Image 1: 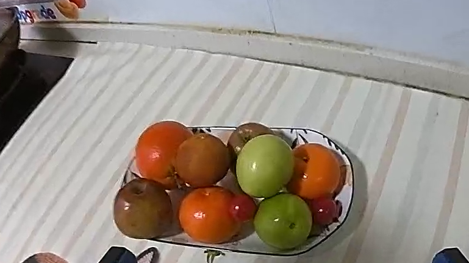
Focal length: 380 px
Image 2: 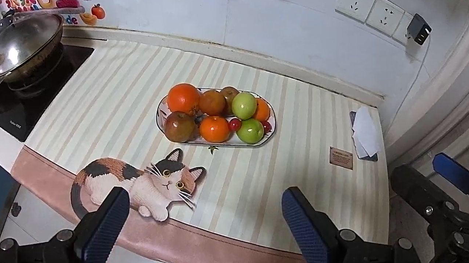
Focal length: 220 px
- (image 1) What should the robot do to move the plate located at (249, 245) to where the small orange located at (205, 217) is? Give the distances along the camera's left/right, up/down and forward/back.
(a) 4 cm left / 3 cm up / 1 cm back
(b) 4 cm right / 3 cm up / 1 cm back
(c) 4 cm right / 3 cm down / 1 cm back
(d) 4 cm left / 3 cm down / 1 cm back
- (a)
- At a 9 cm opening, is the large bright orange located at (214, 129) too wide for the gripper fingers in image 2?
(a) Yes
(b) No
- (b)
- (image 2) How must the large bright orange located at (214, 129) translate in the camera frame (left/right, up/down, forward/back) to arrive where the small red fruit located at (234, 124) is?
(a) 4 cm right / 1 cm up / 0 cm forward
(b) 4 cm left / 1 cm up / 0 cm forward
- (a)
